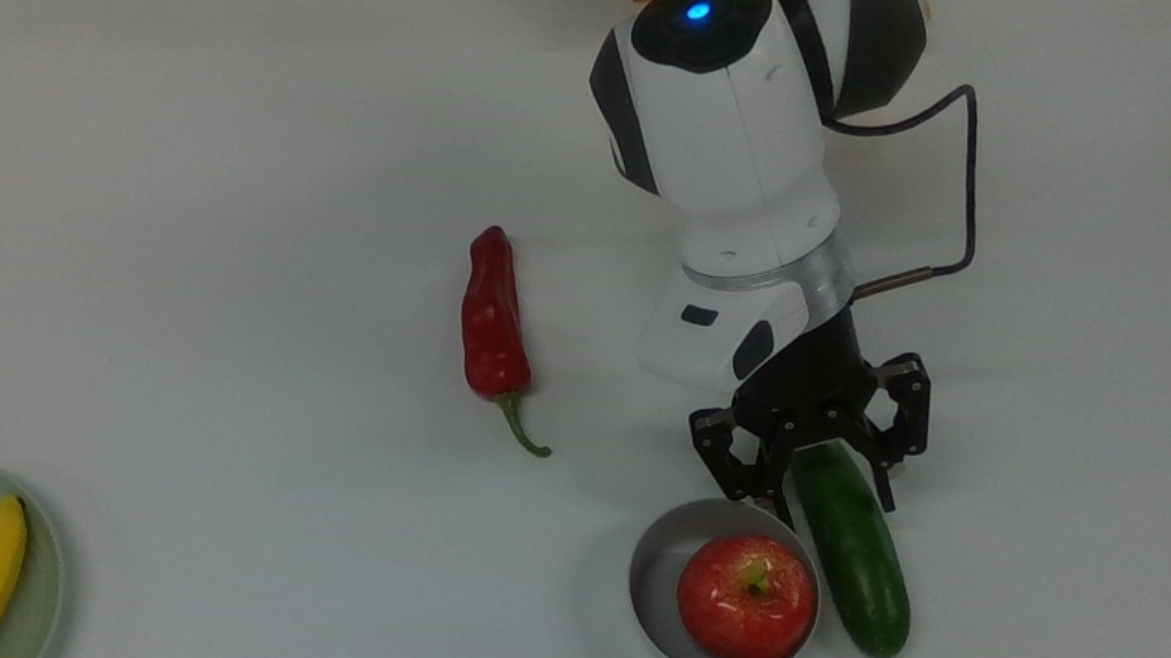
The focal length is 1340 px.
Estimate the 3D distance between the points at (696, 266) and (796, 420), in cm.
13.5
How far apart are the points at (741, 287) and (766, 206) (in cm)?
5.0
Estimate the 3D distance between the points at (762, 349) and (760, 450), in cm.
14.4
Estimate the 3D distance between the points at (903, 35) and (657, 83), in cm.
16.4
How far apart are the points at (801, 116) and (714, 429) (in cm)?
22.2
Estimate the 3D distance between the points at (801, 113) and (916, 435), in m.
0.243
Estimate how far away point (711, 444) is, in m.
0.811
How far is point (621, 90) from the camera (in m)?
0.720
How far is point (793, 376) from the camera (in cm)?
74.6
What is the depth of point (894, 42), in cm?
71.3
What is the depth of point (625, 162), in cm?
74.0
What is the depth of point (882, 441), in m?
0.822
